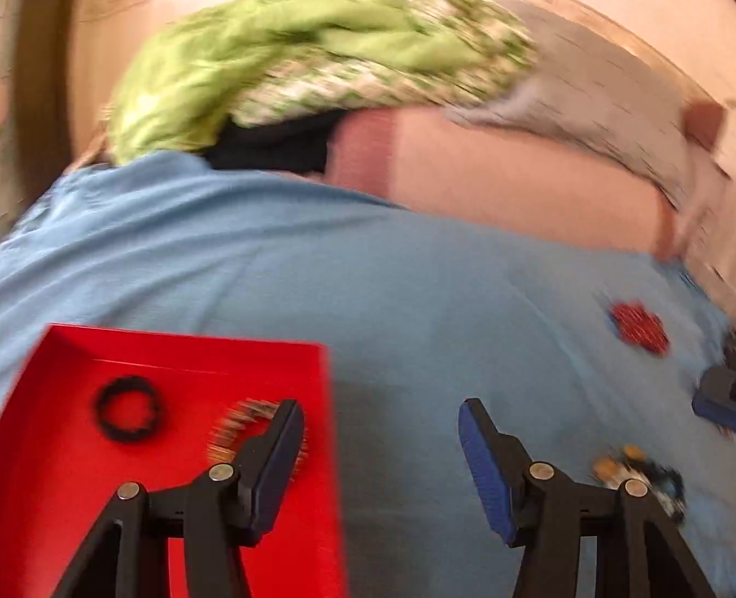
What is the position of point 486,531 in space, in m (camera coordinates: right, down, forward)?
(0.071, 0.141, 0.158)

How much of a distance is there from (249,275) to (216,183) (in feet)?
0.656

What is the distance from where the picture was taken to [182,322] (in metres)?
0.259

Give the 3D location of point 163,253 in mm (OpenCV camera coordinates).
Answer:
(-228, -54, 323)

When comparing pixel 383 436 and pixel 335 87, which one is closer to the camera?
pixel 383 436

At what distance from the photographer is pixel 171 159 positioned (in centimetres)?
46.5

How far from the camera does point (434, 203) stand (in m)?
0.558

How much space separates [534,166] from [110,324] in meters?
0.665

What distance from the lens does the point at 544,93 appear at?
0.461m

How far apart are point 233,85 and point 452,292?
1.700ft

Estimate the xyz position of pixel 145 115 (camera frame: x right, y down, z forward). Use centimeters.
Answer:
(-39.2, -32.7, 42.6)

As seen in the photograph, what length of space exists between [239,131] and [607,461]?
27.46 inches

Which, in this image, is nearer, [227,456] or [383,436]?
[227,456]

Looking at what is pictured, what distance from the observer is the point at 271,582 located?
0.396 feet

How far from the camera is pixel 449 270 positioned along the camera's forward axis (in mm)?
396

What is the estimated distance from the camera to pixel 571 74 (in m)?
0.463

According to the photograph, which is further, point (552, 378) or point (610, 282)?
point (610, 282)

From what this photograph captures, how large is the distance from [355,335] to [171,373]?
15.4cm

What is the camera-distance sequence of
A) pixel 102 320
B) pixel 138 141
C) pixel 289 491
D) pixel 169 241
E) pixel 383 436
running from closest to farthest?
pixel 289 491 → pixel 383 436 → pixel 102 320 → pixel 169 241 → pixel 138 141

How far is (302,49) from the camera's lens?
50.0cm

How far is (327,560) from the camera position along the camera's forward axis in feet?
0.408

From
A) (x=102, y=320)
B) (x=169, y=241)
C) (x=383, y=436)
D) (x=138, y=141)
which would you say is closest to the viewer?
(x=383, y=436)

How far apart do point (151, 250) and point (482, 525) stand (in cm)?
40.2
